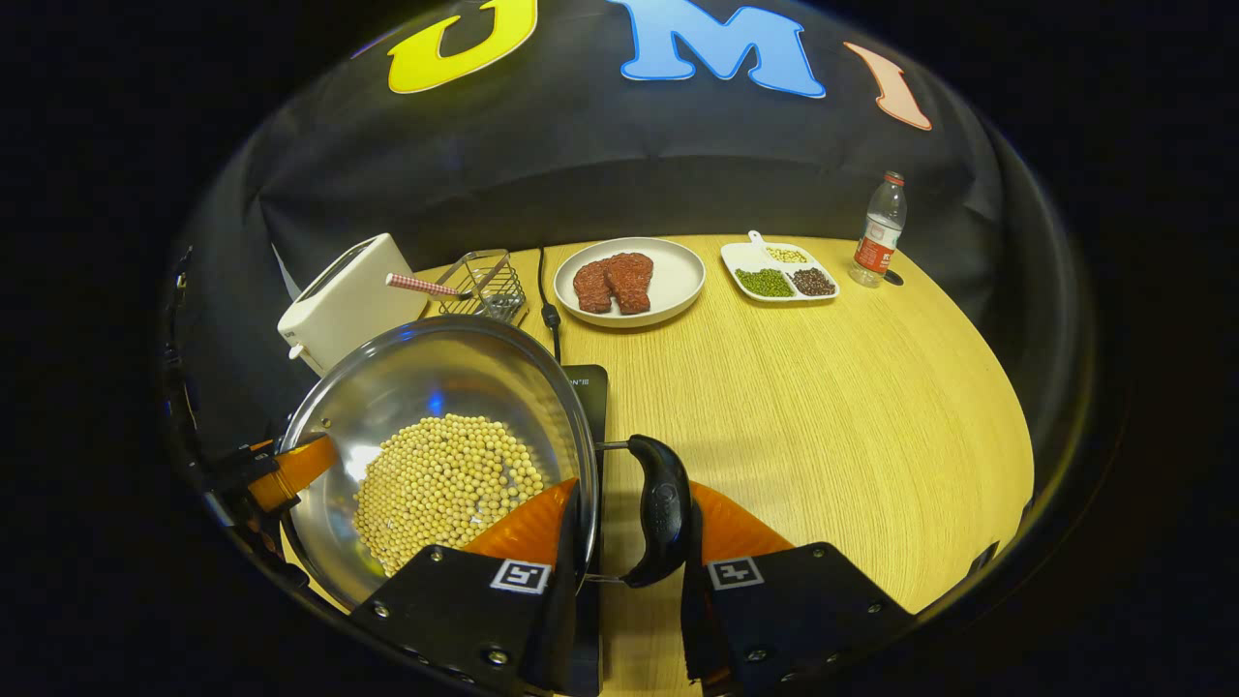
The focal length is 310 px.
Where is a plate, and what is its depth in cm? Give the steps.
Location: (678, 282)
Opposite edges: (554, 282), (703, 282)
Apparent size = 703 − 554 = 149 px
Actual size ≈ 20.3 cm
Depth = focal length × actual size ÷ apparent size = 310 × 20.3 ÷ 149 = 42.2 cm
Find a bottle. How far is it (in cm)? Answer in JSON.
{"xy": [871, 253], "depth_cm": 33.4}
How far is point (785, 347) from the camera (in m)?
0.319
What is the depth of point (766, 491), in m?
0.215
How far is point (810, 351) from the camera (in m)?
0.309
